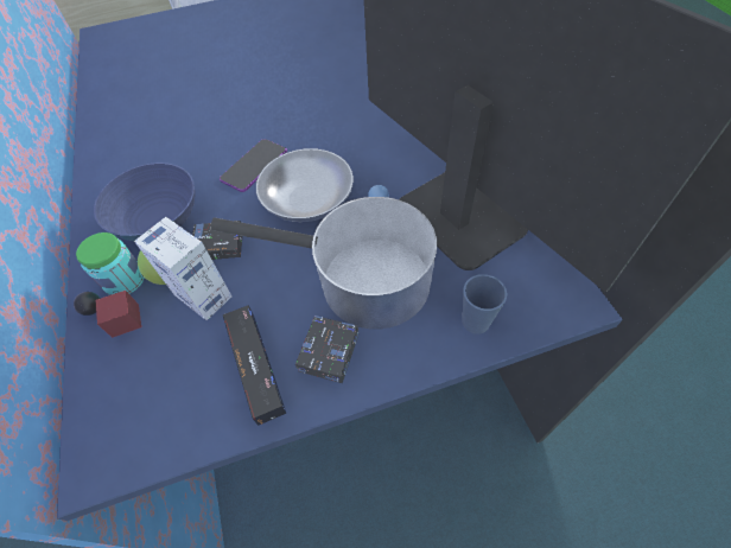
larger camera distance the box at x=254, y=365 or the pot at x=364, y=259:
The pot.
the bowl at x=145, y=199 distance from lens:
96 cm.
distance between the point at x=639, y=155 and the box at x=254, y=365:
59 cm.
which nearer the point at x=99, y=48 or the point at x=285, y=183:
The point at x=285, y=183.
